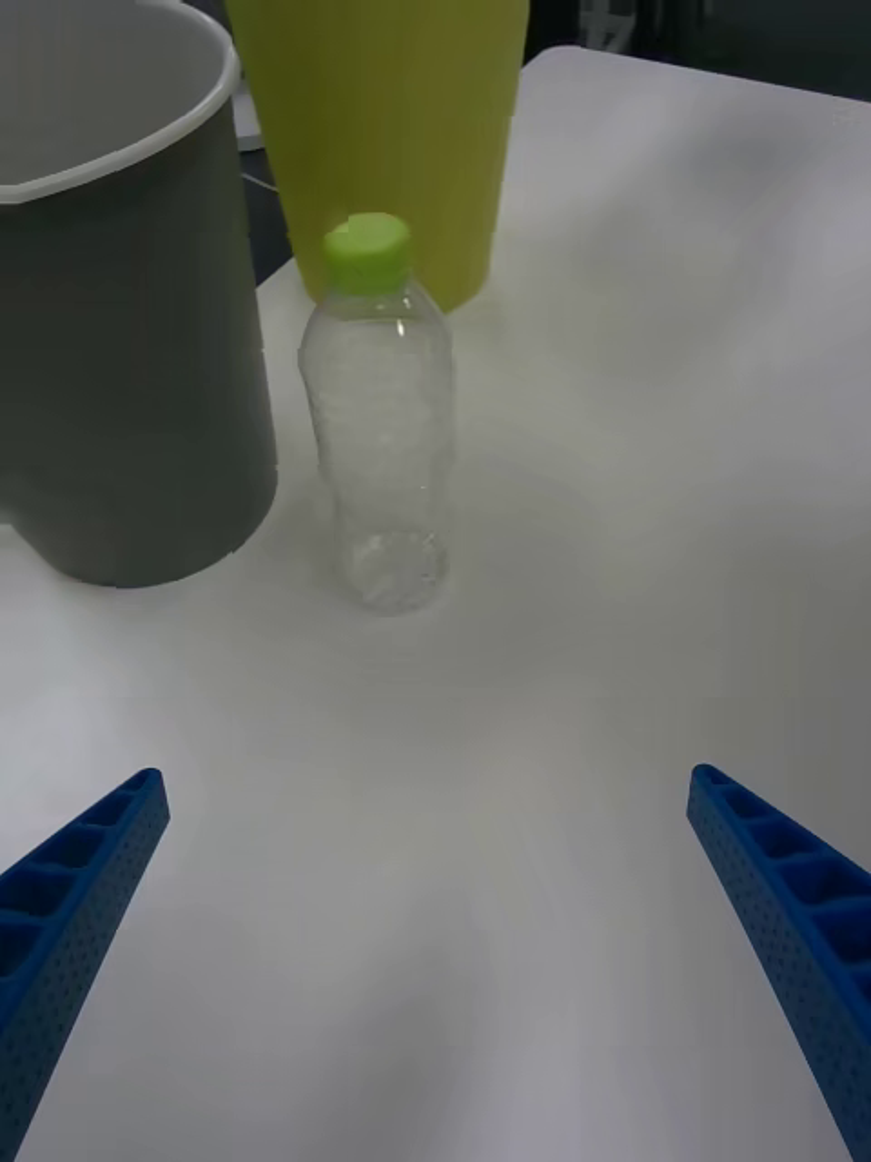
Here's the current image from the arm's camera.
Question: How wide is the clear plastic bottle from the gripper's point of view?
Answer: ~5.9 centimeters

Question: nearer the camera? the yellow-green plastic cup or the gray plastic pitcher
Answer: the gray plastic pitcher

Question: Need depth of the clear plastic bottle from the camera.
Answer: ~26.8 centimeters

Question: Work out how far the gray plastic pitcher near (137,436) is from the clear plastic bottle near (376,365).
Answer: ~12.5 centimeters

